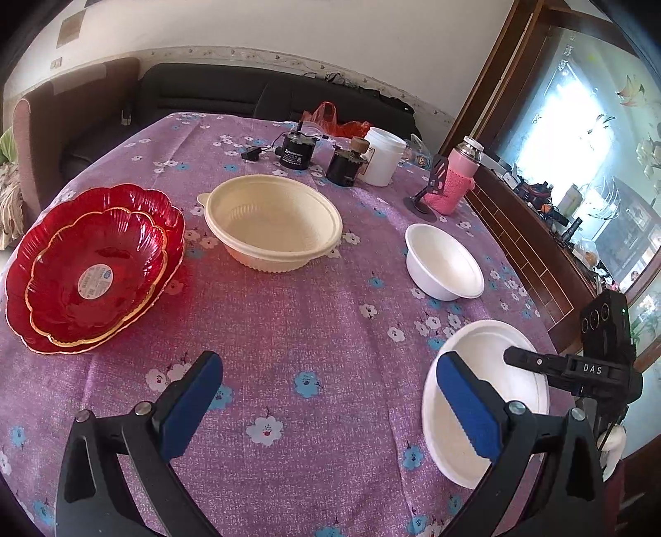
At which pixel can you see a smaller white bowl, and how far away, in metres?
(442,260), 0.362 metres

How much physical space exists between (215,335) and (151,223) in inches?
5.31

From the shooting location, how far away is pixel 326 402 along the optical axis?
0.606 ft

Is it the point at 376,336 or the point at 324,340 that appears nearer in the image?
the point at 324,340

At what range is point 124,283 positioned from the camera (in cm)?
17.9

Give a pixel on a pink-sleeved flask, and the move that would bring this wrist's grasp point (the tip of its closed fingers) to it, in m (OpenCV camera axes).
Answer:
(455, 182), offset (0.263, -0.237, 0.331)

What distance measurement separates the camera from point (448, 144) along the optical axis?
1.45 meters

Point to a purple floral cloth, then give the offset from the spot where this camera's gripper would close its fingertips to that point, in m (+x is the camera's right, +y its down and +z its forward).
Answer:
[310, 322], offset (-0.018, 0.006, 0.101)

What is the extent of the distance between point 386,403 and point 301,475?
0.10 m

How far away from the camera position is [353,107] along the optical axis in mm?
1241

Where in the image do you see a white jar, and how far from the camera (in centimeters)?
[382, 155], 44.3 centimeters

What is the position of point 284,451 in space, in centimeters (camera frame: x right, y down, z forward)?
(-3.3, 12.3, 14.9)

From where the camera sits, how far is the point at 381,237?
367mm

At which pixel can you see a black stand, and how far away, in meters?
(430, 186), 0.445 meters

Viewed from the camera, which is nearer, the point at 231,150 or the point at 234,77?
the point at 231,150

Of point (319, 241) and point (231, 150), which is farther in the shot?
point (231, 150)

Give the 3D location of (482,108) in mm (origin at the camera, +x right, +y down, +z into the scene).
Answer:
(1028, -1147, 1199)

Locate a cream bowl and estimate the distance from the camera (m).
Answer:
(273, 223), 0.306 m

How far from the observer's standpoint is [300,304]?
24.1 cm

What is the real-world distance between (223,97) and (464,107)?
152.1cm

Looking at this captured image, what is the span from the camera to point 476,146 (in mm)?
411

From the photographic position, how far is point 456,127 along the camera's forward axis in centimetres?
135.1

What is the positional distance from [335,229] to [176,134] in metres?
0.44
